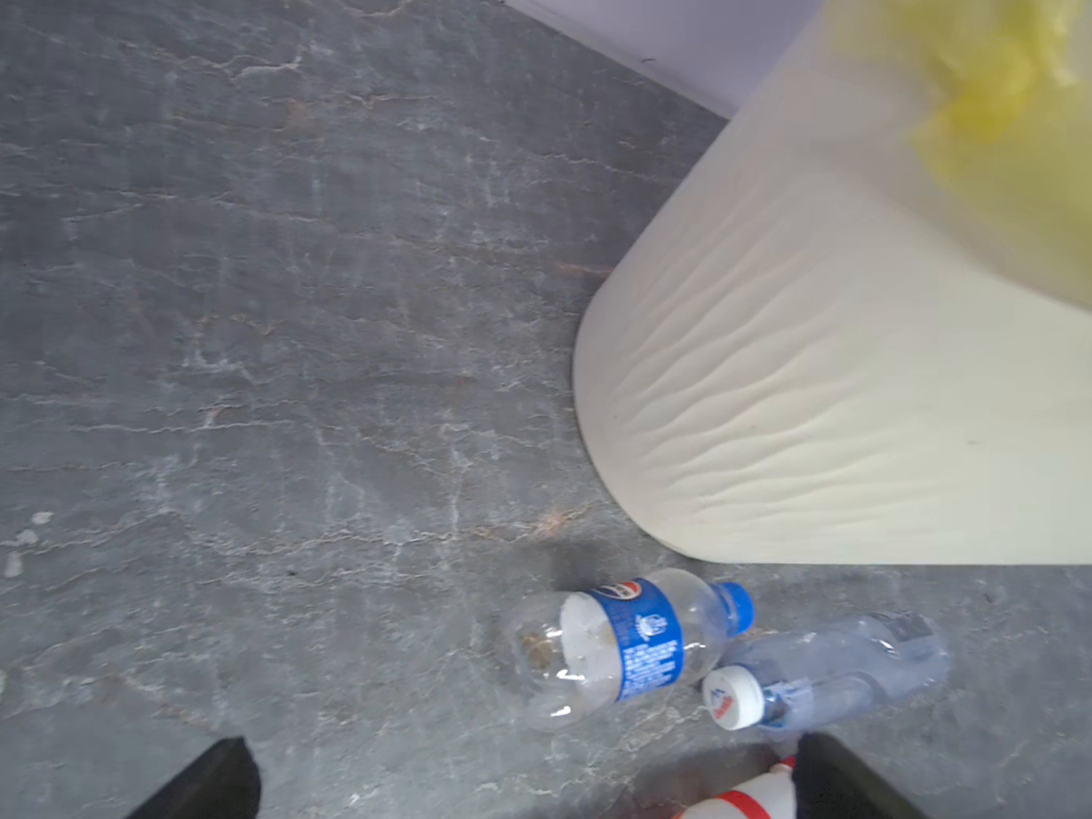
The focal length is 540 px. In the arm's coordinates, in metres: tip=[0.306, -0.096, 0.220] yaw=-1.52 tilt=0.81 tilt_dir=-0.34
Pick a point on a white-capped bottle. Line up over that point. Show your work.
White-capped bottle: at (799, 680)
Spot straight below the gripper: (360, 677)
Offset right in the picture ≈ 0.244 m
Offset up in the picture ≈ -0.006 m
Picture right, in the arm's axes = (cos(yaw), sin(yaw)) = (cos(-1.52), sin(-1.52)) = (0.051, -0.999)
Picture up, in the arm's axes = (-sin(yaw), cos(yaw)) = (0.999, 0.051)
Move = offset right · picture right + offset up · picture up = 0.244 · (0.051, -0.999) + (-0.006) · (0.999, 0.051) = (0.006, -0.244) m
Target = tip + move = (0.306, -0.096) + (0.006, -0.244) = (0.312, -0.340) m
Length of the move = √(0.006² + (-0.244)²) = 0.244 m
Lined up already (within 0.02 m)? 0.244 ≥ 0.02, so no
